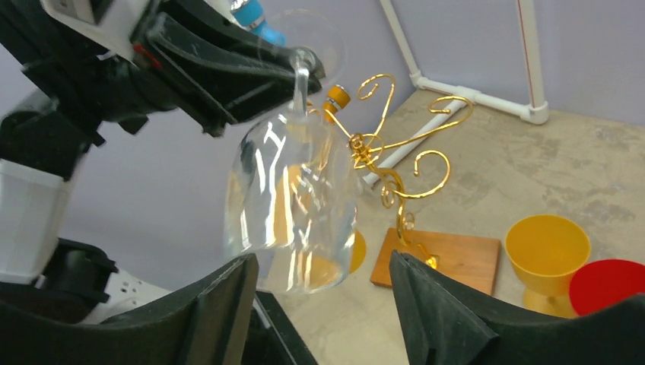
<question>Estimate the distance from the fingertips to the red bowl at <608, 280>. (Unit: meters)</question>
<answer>0.357 m in a straight line.</answer>
